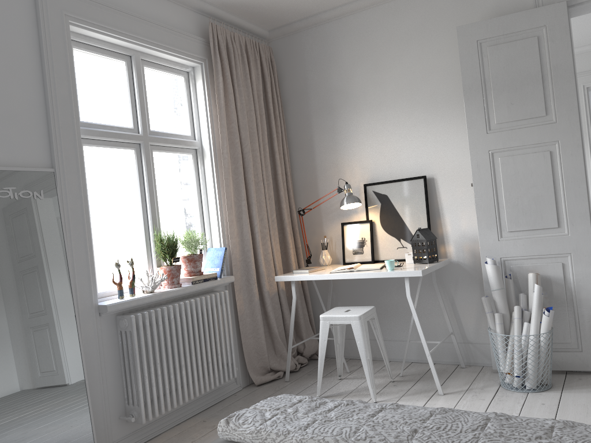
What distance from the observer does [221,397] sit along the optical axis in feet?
11.5

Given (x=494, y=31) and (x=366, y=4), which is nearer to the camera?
(x=494, y=31)

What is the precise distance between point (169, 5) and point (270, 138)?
4.11ft

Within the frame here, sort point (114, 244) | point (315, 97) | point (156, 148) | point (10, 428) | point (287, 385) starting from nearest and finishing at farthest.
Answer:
point (10, 428) < point (114, 244) < point (156, 148) < point (287, 385) < point (315, 97)

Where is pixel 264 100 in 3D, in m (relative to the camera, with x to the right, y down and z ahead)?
(-0.26, -0.98, 4.19)

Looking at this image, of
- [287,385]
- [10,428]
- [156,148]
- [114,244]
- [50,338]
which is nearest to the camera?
[10,428]

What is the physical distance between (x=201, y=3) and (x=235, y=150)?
1059mm

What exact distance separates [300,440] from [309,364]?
288cm

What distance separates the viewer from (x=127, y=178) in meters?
3.16

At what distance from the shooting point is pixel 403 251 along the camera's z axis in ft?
12.5

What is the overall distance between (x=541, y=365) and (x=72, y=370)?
2636mm

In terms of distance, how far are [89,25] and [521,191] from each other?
9.24ft

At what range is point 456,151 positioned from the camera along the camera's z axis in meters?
3.65

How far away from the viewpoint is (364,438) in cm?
126

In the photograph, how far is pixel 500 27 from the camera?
11.0ft

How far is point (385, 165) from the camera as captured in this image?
12.9 ft

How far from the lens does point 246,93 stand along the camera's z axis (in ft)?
12.9

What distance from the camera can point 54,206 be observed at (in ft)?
8.42

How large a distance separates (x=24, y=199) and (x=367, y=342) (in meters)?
2.09

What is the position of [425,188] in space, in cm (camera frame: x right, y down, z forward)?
(95, -23, 372)

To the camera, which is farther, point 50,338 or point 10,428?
point 50,338

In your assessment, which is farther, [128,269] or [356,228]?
[356,228]

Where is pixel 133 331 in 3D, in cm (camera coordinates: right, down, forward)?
(-89, 61, 279)
